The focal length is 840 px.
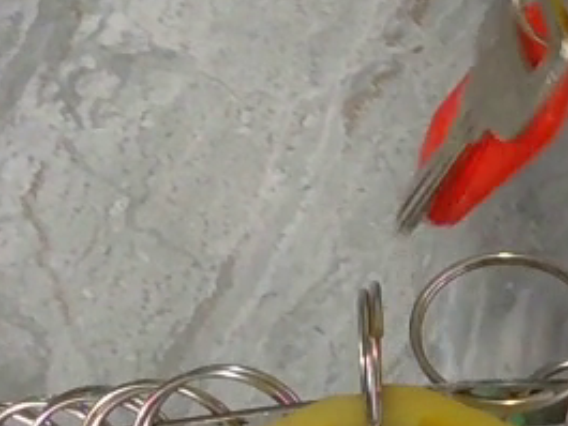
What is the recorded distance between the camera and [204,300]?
0.250 metres

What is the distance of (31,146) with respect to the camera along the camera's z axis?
25.0 centimetres

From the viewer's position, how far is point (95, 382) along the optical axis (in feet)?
0.774

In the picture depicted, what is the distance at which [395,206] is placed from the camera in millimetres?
274

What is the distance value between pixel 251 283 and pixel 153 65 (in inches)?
2.99

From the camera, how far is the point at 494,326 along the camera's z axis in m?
0.270

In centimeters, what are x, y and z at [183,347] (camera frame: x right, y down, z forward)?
(-2.8, 3.7, 24.4)

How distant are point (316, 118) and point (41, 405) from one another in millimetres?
119

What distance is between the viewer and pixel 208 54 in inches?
10.76

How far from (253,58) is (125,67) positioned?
4.2 centimetres

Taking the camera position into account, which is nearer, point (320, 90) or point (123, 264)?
point (123, 264)

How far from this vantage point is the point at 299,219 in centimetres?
26.4

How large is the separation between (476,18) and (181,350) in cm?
16.3

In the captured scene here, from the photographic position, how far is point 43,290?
0.240 metres

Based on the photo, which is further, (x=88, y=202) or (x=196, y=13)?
(x=196, y=13)

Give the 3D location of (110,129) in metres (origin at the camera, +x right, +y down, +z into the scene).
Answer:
(-0.052, -0.026, 0.258)

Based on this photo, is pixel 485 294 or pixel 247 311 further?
pixel 485 294
